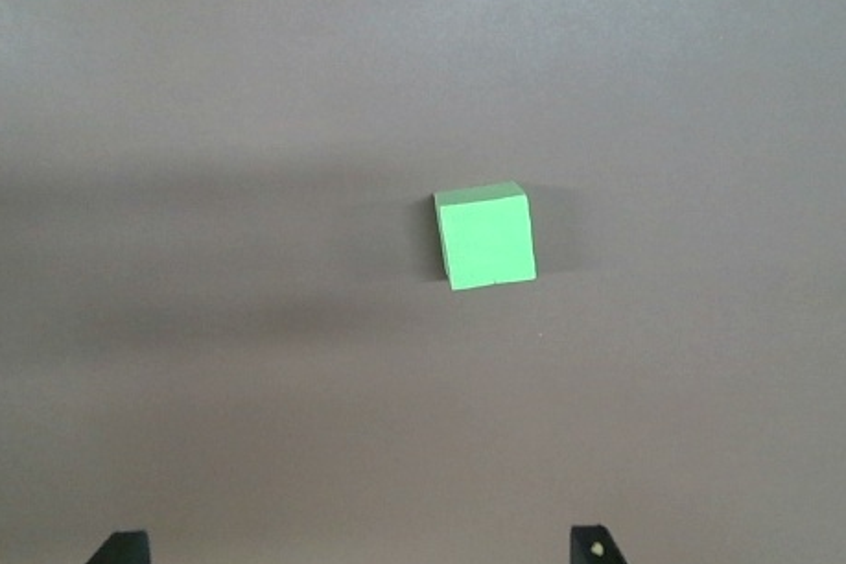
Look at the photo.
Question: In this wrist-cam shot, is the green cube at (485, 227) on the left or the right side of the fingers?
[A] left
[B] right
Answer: B

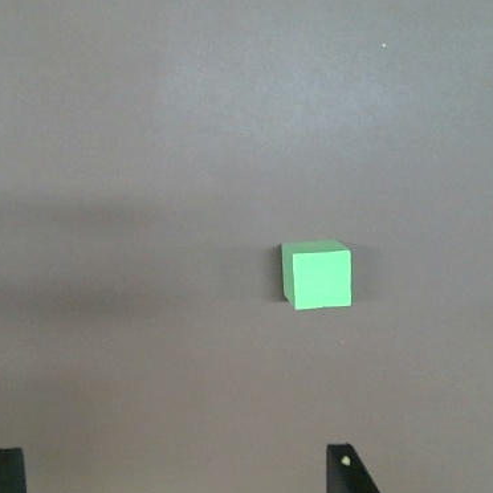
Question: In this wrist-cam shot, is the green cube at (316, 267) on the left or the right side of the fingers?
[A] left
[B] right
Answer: B

